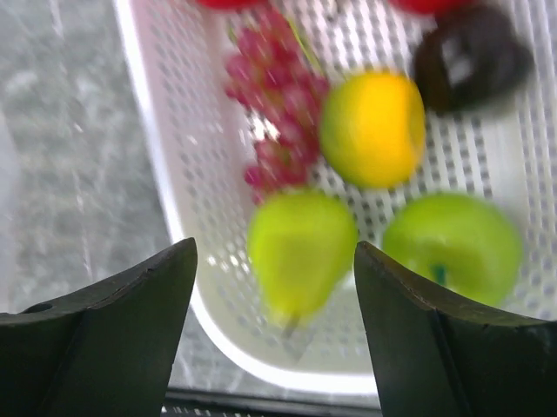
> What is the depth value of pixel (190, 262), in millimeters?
143 millimeters or so.
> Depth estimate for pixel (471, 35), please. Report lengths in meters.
Roughly 0.186 meters from the viewpoint.
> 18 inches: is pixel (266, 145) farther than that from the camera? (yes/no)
no
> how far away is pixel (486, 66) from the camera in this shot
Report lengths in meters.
I'd estimate 0.185 meters.
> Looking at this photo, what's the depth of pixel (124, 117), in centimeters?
I'd say 30.8 centimeters.
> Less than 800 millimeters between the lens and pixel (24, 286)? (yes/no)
yes
